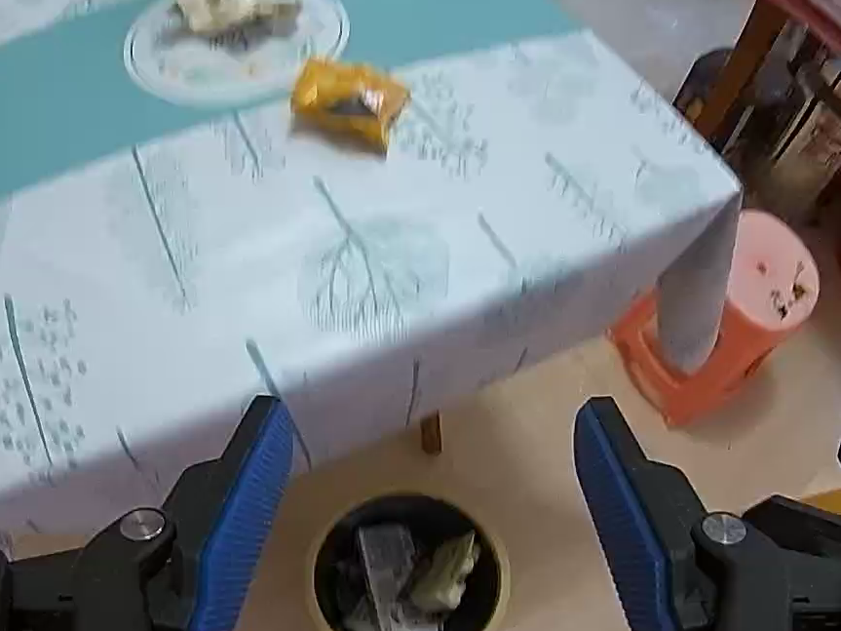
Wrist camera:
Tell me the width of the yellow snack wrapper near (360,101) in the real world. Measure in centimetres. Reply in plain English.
Measured across, the yellow snack wrapper near (360,101) comes to 7.9 cm.

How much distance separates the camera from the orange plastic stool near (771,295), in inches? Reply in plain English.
In camera coordinates, the orange plastic stool near (771,295) has a depth of 34.2 in.

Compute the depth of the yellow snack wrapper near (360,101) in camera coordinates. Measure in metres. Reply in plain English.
The yellow snack wrapper near (360,101) sits 0.408 m from the camera.

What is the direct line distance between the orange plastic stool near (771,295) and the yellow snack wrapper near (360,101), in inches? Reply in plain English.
The Euclidean distance from the orange plastic stool near (771,295) to the yellow snack wrapper near (360,101) measures 30.9 in.

